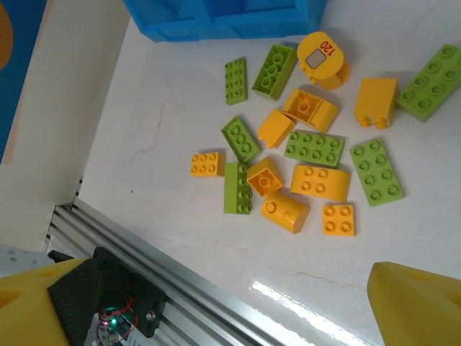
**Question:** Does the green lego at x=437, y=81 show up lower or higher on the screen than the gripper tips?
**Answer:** Higher.

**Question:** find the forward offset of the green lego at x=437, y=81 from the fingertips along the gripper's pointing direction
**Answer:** 200 mm.

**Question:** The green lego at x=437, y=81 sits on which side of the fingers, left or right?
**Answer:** Right.

